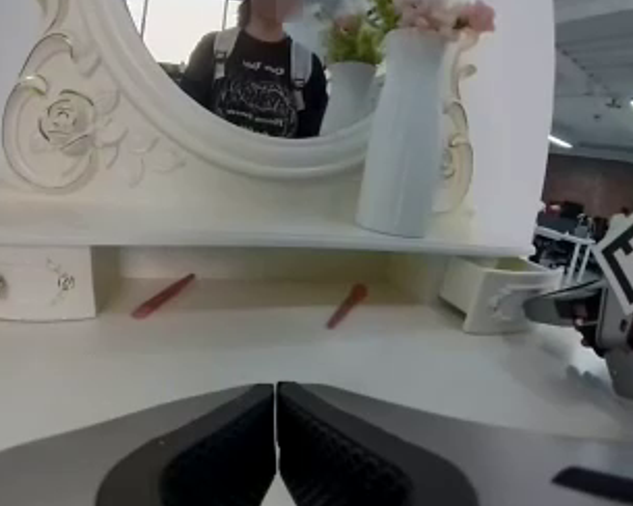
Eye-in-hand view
Query: Need depth of the point at (299, 139) from the camera. Answer in inches. Answer in JSON.
Result: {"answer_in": 14.6}
Query: Could you work out the distance between the point at (264, 285) and the point at (299, 139) (inches)? Answer in JSON.
Result: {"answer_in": 7.4}
Query: Tell me the depth offset from the point at (135, 336) to the point at (407, 268). Answer in inches. Answer in JSON.
Result: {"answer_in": 7.6}
Query: Distance of the point at (443, 65) from the lens (inches)? Answer in JSON.
Result: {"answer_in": 12.7}
Query: Please identify which of the point at (113, 113) and the point at (264, 285) is nearest the camera. Answer in JSON.
Result: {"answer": "point at (113, 113)"}
